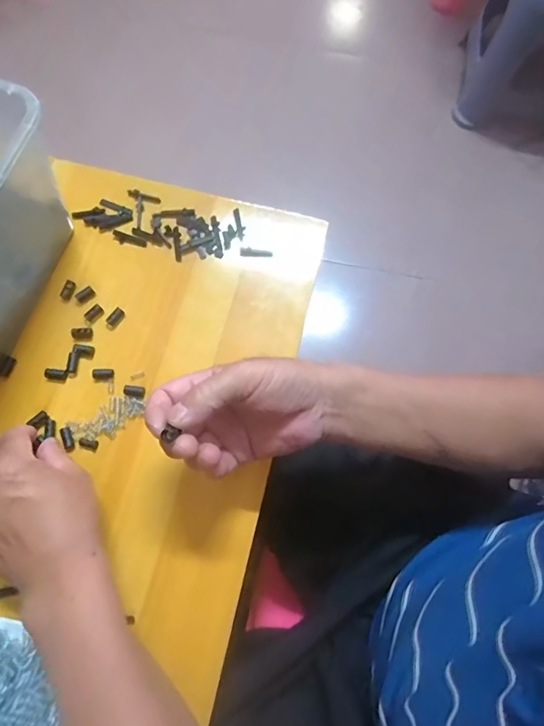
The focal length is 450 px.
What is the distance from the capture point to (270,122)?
1560 millimetres

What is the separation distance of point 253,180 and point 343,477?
1.540 m

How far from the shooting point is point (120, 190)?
465mm

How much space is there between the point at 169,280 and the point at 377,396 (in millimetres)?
236

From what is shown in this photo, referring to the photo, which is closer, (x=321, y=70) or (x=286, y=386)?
(x=286, y=386)

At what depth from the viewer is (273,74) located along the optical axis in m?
1.442

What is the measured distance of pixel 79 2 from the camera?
4.848 feet

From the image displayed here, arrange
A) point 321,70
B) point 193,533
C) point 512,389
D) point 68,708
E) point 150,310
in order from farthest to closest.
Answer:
point 321,70
point 150,310
point 193,533
point 512,389
point 68,708

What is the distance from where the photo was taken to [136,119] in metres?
1.634

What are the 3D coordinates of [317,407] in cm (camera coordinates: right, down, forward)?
(3.2, 3.2, 31.9)

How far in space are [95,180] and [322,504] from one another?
0.420m

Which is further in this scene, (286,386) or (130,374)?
(130,374)

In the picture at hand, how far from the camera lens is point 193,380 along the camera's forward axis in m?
0.329

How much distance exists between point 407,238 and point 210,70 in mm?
910

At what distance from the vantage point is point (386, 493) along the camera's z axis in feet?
1.581

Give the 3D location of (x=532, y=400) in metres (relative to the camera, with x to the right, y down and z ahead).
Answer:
(0.204, 0.029, 0.350)

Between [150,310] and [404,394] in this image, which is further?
[150,310]

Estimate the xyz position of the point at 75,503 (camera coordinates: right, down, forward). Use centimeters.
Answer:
(-14.1, 10.1, 32.1)

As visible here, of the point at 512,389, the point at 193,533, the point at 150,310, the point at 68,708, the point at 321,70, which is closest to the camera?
the point at 68,708

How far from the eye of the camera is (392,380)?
345 mm

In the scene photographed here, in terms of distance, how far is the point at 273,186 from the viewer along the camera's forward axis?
5.784 ft

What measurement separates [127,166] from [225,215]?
1525 millimetres

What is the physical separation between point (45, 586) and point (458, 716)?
28.3 centimetres
